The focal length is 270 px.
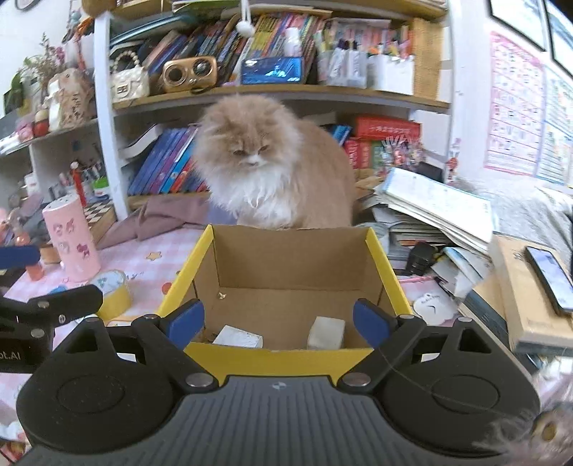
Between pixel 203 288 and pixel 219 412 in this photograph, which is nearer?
pixel 219 412

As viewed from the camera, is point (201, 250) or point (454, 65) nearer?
point (201, 250)

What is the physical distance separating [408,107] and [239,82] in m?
0.500

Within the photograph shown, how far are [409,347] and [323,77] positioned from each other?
644 mm

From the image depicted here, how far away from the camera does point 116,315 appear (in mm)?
365

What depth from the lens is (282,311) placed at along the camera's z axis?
1.290ft

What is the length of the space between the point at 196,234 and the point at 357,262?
38.1cm

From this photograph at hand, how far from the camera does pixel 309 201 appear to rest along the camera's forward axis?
456mm

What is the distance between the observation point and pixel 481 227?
0.444 m

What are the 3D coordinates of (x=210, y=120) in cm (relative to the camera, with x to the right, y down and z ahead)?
(-10.6, -18.7, 38.5)

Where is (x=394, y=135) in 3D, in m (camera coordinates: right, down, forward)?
(0.344, -0.305, 0.696)

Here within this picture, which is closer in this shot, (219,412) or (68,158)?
(219,412)

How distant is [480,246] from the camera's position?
16.27 inches

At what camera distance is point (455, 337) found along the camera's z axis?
6.7 centimetres

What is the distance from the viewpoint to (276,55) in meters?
0.573

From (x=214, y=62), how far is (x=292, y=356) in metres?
0.642

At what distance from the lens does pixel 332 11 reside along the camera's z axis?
0.490m

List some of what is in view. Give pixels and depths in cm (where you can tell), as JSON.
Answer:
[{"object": "fluffy cream cat", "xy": [265, 169], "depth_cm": 42.7}, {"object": "phone", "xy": [550, 280]}, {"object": "yellow-rimmed cardboard box", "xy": [287, 265], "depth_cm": 41.0}, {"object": "pink cylinder", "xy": [72, 240], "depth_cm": 39.9}, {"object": "yellow tape roll", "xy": [113, 289]}]
